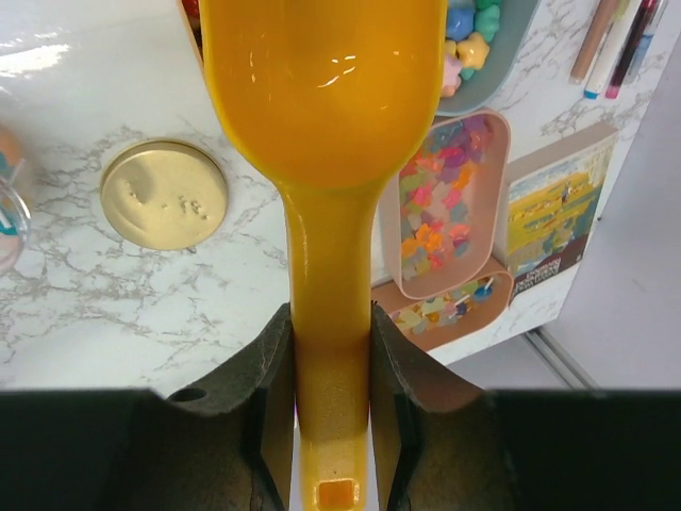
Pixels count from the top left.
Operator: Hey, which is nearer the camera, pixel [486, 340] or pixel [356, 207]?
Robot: pixel [356, 207]
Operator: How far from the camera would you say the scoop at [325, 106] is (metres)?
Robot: 0.105 metres
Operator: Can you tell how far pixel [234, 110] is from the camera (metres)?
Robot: 0.099 metres
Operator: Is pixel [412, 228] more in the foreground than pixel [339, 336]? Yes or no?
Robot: no
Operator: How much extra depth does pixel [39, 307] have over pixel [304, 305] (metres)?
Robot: 0.204 metres
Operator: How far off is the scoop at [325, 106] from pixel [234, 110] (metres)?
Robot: 0.022 metres
